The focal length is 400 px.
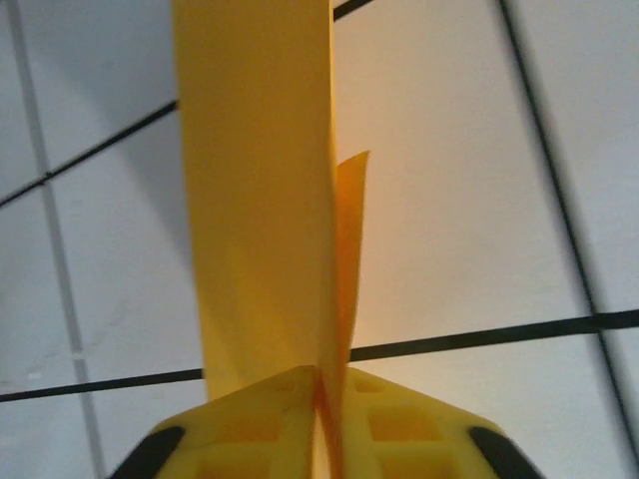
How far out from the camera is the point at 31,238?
0.20 metres

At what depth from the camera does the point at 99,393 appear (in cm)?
17.6

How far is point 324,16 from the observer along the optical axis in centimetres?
11.8

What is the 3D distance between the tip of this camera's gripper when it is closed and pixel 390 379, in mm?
29

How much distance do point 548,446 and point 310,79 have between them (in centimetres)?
11.9

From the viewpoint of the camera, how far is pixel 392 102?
11.0 centimetres

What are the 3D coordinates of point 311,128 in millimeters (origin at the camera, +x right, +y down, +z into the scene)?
(-2, -35, 121)

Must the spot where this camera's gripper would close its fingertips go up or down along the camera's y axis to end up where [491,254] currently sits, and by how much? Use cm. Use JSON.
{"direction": "up", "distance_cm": 3.1}

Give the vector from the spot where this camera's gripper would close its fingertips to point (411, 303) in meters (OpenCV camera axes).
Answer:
(0.025, -0.017, 0.016)

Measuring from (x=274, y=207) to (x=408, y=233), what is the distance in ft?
0.15

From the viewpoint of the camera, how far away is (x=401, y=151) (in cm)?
11.0

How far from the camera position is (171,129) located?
0.15 metres

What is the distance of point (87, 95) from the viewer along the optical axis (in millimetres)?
171

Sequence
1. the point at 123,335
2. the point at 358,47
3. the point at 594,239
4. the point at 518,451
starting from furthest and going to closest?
the point at 123,335
the point at 358,47
the point at 594,239
the point at 518,451

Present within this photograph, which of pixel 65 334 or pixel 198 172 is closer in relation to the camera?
pixel 198 172

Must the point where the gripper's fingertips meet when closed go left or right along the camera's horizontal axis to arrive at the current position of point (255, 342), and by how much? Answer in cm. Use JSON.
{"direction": "left", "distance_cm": 2.3}

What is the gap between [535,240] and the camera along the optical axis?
96 mm

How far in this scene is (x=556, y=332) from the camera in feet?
0.31

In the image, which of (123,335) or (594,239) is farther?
(123,335)

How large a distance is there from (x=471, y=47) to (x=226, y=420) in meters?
0.10

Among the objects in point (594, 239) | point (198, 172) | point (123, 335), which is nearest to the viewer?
point (594, 239)

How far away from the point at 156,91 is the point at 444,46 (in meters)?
0.11

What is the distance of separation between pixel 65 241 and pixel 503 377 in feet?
0.62

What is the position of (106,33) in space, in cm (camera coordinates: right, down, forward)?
(-8.9, -8.7, 16.4)

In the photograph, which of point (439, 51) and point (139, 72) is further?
point (139, 72)

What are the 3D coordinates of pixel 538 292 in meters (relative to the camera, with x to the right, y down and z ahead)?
(0.054, 0.012, 0.096)

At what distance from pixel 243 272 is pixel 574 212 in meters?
0.10
